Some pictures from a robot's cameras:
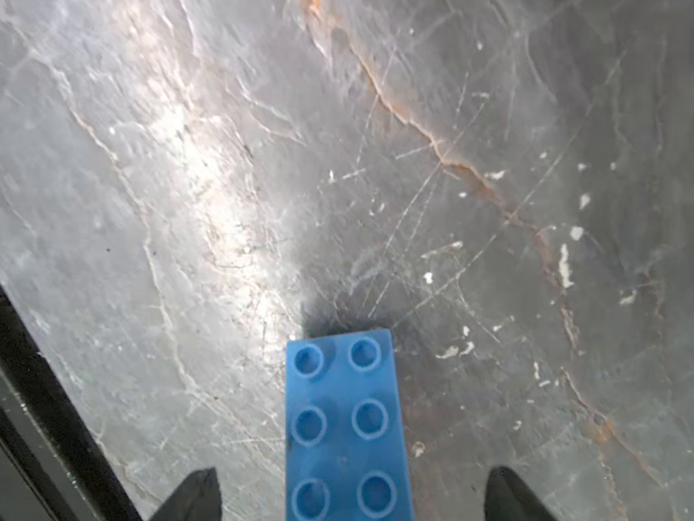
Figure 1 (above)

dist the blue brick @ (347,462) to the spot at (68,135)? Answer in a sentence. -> The distance from the blue brick @ (347,462) to the spot at (68,135) is 0.114 meters.
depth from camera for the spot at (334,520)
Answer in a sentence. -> In camera coordinates, the spot at (334,520) has a depth of 0.105 meters.
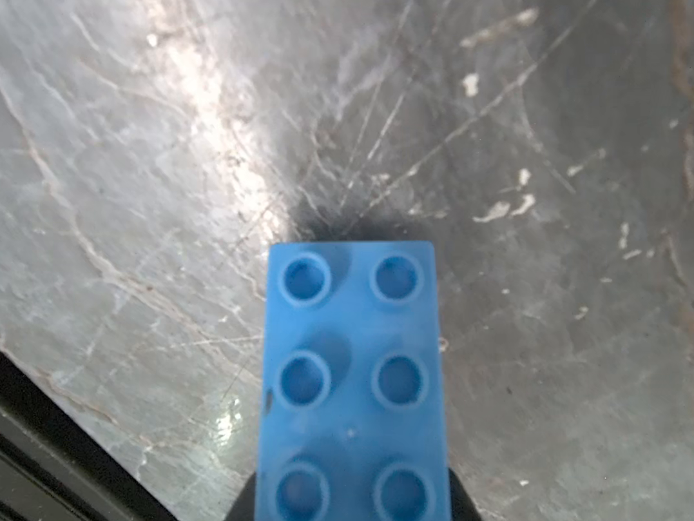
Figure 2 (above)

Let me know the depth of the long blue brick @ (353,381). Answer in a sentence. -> Measured from the camera, the long blue brick @ (353,381) is 0.076 meters away.
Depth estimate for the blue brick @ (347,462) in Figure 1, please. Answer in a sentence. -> Looking through the camera, the blue brick @ (347,462) in Figure 1 is about 0.110 meters away.
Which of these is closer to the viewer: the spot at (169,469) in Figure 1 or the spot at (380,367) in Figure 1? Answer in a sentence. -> Checking the spot at (169,469) in Figure 1 against the spot at (380,367) in Figure 1, the one with less depth is the spot at (380,367) in Figure 1.
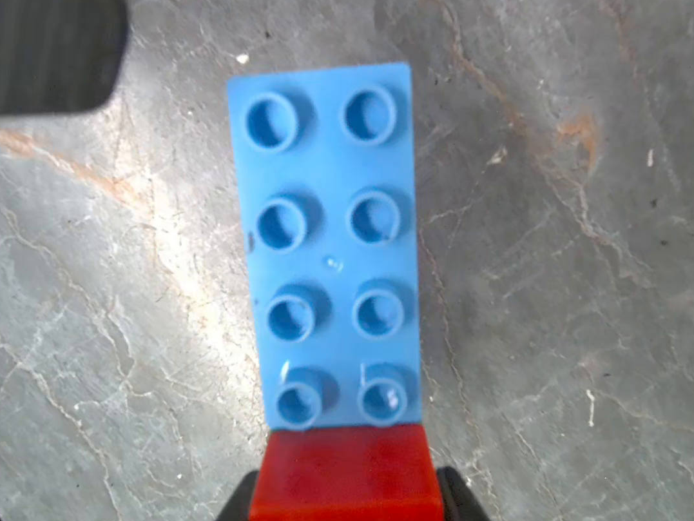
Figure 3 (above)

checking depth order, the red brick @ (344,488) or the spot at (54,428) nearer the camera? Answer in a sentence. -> Comparing the red brick @ (344,488) and the spot at (54,428), the smaller distance from the camera belongs to the red brick @ (344,488).
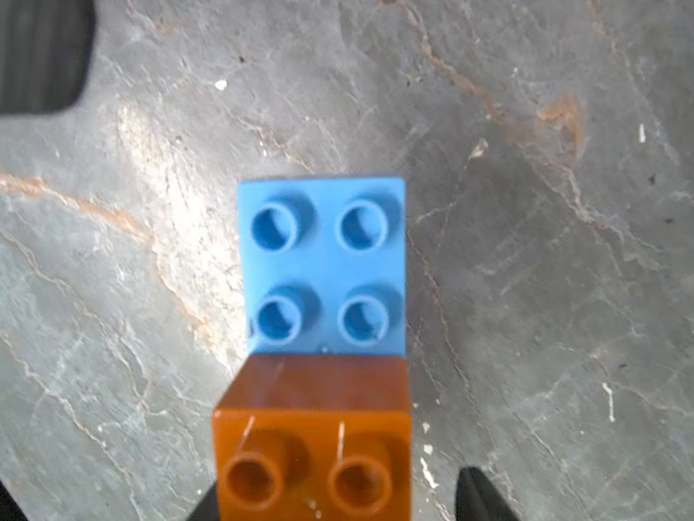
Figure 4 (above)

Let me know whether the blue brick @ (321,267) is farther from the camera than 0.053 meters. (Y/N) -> Y.
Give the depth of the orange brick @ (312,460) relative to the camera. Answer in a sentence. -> The orange brick @ (312,460) has a depth from the camera of 0.070 meters.
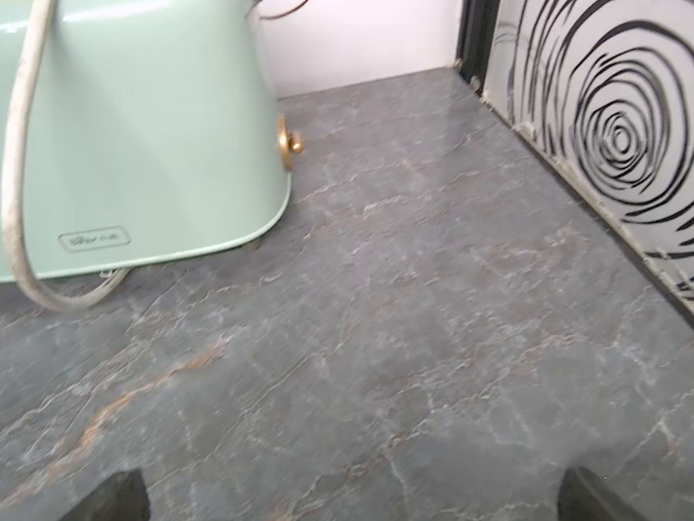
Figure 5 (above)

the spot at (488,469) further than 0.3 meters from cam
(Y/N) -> N.
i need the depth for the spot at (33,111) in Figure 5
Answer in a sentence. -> Measured from the camera, the spot at (33,111) in Figure 5 is 0.209 meters away.
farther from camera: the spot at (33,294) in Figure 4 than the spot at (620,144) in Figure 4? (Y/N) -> Y.
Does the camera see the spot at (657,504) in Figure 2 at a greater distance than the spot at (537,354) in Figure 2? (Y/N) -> Y.
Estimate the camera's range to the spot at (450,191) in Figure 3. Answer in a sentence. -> The spot at (450,191) in Figure 3 is at a depth of 0.153 meters.
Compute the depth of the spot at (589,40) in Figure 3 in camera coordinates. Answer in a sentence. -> The spot at (589,40) in Figure 3 appears at a camera distance of 0.140 meters.
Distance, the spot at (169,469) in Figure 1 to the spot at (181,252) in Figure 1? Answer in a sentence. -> As the crow flies, the spot at (169,469) in Figure 1 to the spot at (181,252) in Figure 1 is 0.083 meters.
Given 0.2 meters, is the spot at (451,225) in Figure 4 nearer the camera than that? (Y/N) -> Y.
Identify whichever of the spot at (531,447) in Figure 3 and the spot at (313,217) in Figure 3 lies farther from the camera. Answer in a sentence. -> Comparing the spot at (531,447) in Figure 3 with the spot at (313,217) in Figure 3, the object at greater depth is the spot at (531,447) in Figure 3.
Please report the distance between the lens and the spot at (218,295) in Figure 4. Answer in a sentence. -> Looking through the camera, the spot at (218,295) in Figure 4 is about 0.168 meters away.
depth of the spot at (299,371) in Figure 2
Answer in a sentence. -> The distance from the camera to the spot at (299,371) in Figure 2 is 0.077 meters.
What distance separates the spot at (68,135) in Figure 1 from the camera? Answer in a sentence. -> Looking through the camera, the spot at (68,135) in Figure 1 is about 0.123 meters away.
